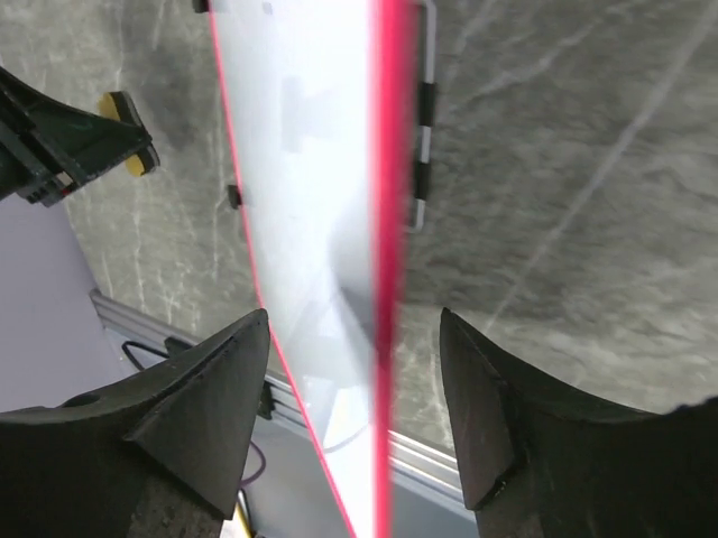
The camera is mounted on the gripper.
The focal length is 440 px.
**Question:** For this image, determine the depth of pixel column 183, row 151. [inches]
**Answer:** 17.1 inches

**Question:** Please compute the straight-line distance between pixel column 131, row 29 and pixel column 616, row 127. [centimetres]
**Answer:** 40.3 centimetres

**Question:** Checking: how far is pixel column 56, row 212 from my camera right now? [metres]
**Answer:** 0.658 metres

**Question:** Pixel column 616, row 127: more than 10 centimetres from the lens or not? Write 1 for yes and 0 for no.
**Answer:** 1

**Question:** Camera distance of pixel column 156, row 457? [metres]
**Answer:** 0.073 metres

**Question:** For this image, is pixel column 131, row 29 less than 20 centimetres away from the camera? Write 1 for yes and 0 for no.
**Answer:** 0

